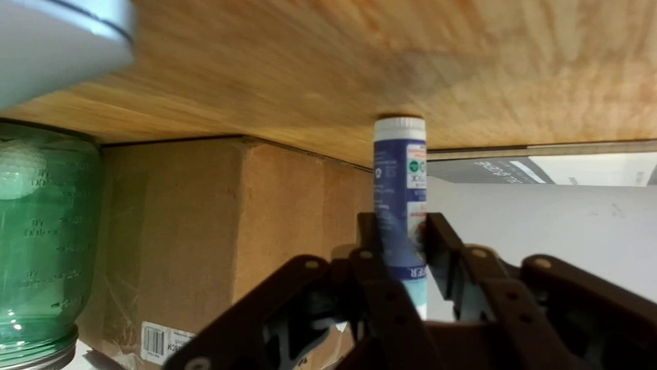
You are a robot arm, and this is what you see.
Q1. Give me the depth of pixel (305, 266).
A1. Pixel (305, 266) has a depth from the camera of 11.5 cm.

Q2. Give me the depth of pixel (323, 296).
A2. Pixel (323, 296) has a depth from the camera of 11.7 cm.

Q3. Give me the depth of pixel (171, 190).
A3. Pixel (171, 190) has a depth from the camera of 24.0 cm.

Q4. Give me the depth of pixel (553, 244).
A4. Pixel (553, 244) has a depth from the camera of 31.3 cm.

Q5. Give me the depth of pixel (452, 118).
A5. Pixel (452, 118) has a depth from the camera of 14.8 cm.

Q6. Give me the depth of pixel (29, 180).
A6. Pixel (29, 180) has a depth from the camera of 24.0 cm.

